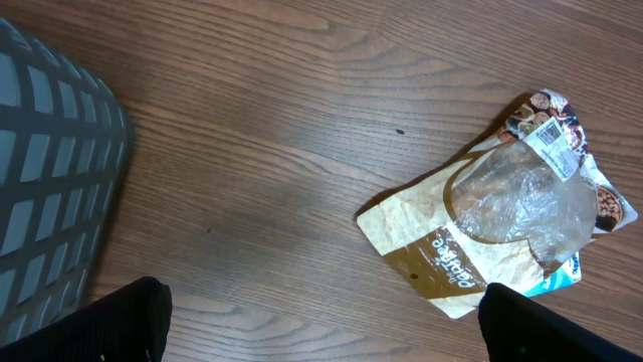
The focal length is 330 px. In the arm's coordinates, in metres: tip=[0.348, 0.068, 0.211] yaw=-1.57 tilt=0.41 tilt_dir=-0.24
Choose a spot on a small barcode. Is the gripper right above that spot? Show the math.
Small barcode: pixel (548, 134)
Where the gripper would land: (298, 205)
Offset right in the image ≈ 0.219 m
Offset up in the image ≈ 0.069 m
Image right, in the arm's axes = (cos(yaw), sin(yaw)) = (cos(-1.57), sin(-1.57)) = (0.001, -1.000)
Image up, in the arm's axes = (-sin(yaw), cos(yaw)) = (1.000, 0.001)
Move = offset right × image right + offset up × image up = 0.219 × (0.001, -1.000) + 0.069 × (1.000, 0.001) = (0.069, -0.219) m
Goal = tip + move = (0.348, 0.068) + (0.069, -0.219) = (0.417, -0.151) m
Length of the move = √(0.069² + (-0.219)²) = 0.230 m
Lined up (within 0.02 m)? 0.230 ≥ 0.02, so no
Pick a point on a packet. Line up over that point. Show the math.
Packet: pixel (492, 224)
Where the gripper would land: (298, 205)
Offset right in the image ≈ 0.166 m
Offset up in the image ≈ -0.011 m
Image right, in the arm's axes = (cos(yaw), sin(yaw)) = (cos(-1.57), sin(-1.57)) = (0.001, -1.000)
Image up, in the arm's axes = (-sin(yaw), cos(yaw)) = (1.000, 0.001)
Move = offset right × image right + offset up × image up = 0.166 × (0.001, -1.000) + (-0.011) × (1.000, 0.001) = (-0.011, -0.166) m
Goal = tip + move = (0.348, 0.068) + (-0.011, -0.166) = (0.337, -0.098) m
Length of the move = √((-0.011)² + (-0.166)²) = 0.166 m
Lined up to begin with (within 0.02 m)? 0.166 ≥ 0.02, so no
